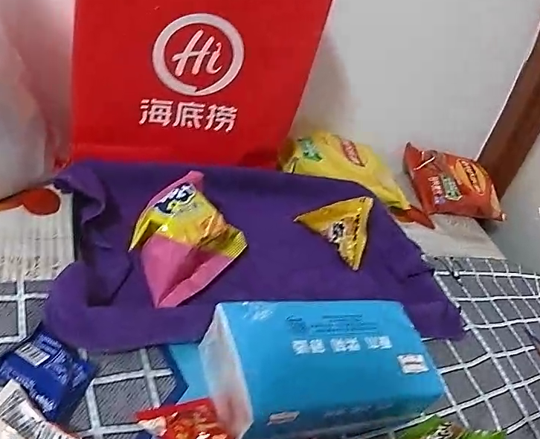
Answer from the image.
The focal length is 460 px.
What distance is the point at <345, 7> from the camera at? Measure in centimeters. 53.6cm
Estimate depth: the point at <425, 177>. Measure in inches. 26.5in
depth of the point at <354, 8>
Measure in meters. 0.541m
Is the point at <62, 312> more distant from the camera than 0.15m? Yes
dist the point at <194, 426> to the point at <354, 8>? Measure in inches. 20.4in
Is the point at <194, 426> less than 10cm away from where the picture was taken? No
